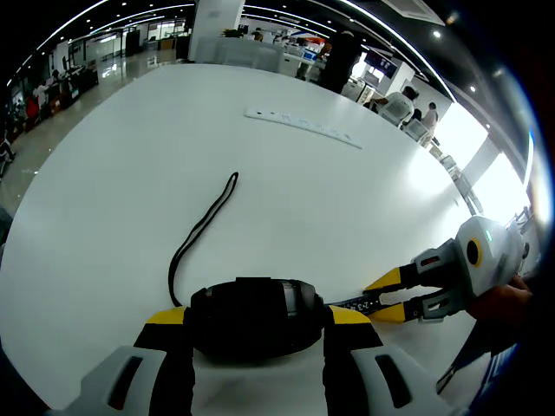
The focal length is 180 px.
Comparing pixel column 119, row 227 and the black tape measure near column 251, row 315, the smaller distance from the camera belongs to the black tape measure near column 251, row 315.
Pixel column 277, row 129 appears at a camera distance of 32.6 cm.
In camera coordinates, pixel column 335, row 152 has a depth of 33.1 cm.
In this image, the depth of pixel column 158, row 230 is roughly 17.4 cm.
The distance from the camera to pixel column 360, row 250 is 22.1 cm.
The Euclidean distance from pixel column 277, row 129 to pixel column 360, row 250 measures 26.2 cm.
